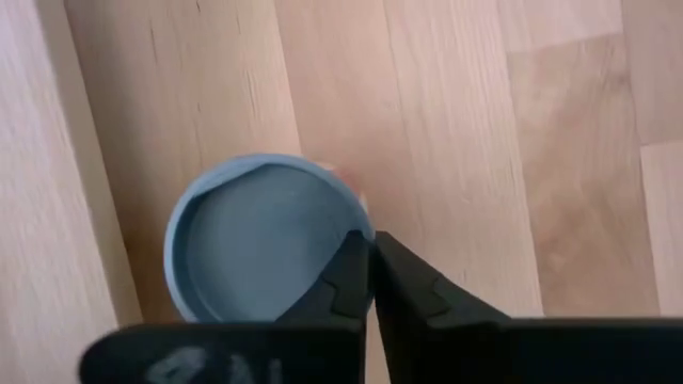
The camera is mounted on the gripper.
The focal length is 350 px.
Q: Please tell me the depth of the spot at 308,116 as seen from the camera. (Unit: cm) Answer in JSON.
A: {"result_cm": 14.9}
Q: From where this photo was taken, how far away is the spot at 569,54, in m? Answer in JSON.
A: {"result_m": 0.138}
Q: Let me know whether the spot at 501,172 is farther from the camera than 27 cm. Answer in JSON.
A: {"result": false}
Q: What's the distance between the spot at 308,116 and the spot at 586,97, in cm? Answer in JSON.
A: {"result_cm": 11.4}
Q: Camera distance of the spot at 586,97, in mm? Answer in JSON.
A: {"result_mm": 139}
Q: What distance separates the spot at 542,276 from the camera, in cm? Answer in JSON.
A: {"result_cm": 14.6}
